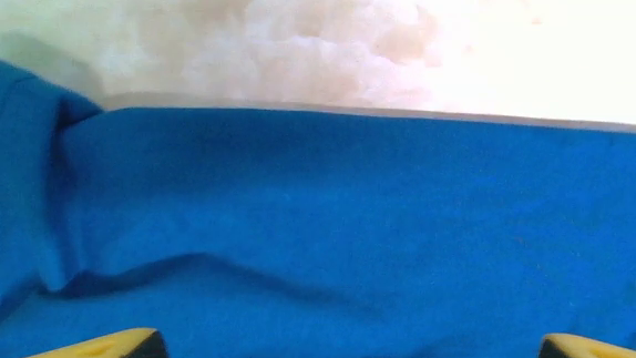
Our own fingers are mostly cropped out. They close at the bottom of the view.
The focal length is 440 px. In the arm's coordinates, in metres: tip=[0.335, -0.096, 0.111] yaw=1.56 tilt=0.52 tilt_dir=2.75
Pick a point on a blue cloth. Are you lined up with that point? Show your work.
Blue cloth: at (352, 282)
Spot straight below the gripper: (303, 279)
Offset right in the image ≈ 0.021 m
Offset up in the image ≈ -0.002 m
Image right, in the arm's axes = (cos(yaw), sin(yaw)) = (cos(1.56), sin(1.56)) = (0.011, 1.000)
Image up, in the arm's axes = (-sin(yaw), cos(yaw)) = (-1.000, 0.011)
Move = offset right * image right + offset up * image up = 0.021 * (0.011, 1.000) + (-0.002) * (-1.000, 0.011) = (0.002, 0.021) m
Goal = tip + move = (0.335, -0.096) + (0.002, 0.021) = (0.337, -0.075) m
Distance to move = sqrt(0.002^2 + 0.021^2) = 0.021 m
Lined up (within 0.02 m)? 0.021 >= 0.02, so no
